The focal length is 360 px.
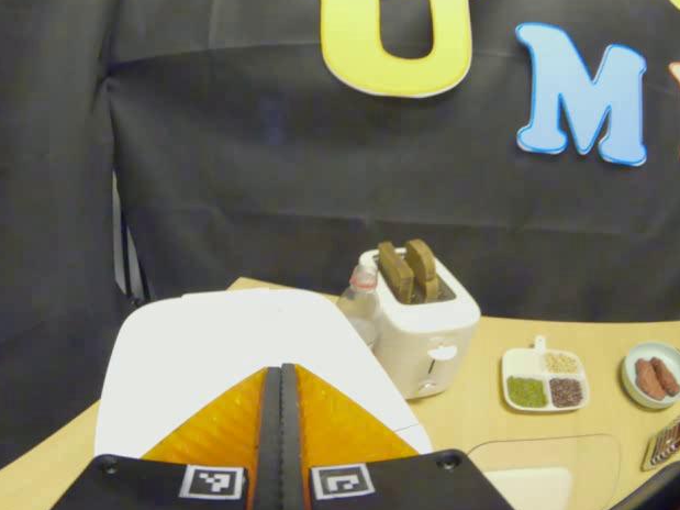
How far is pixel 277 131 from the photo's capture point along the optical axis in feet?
2.233

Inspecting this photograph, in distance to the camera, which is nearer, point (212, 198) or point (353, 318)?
point (353, 318)

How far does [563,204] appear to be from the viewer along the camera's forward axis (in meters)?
0.675

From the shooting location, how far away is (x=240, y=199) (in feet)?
2.471

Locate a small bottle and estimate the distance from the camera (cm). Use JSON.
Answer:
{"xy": [357, 303], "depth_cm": 48.2}

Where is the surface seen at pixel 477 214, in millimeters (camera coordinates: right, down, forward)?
(300, -89, 718)

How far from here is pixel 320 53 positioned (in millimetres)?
600

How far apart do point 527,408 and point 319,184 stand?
63.6 cm

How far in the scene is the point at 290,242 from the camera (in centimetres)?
79.1

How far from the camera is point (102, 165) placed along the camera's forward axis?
69.3 cm

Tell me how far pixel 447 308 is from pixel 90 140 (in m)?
0.849

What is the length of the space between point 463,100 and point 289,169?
403 millimetres

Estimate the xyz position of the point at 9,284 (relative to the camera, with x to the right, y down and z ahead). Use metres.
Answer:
(-0.696, 0.106, 0.505)

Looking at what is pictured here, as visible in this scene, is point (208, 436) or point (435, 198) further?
point (435, 198)

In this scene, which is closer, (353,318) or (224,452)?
(224,452)

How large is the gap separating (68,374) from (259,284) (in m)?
0.611

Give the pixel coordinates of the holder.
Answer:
(675, 440)

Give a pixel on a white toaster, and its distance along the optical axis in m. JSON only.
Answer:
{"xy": [419, 322], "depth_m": 0.446}

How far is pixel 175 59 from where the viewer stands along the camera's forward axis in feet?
2.010

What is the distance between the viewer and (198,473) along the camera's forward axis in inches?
2.68

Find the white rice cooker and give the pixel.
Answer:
(223, 344)
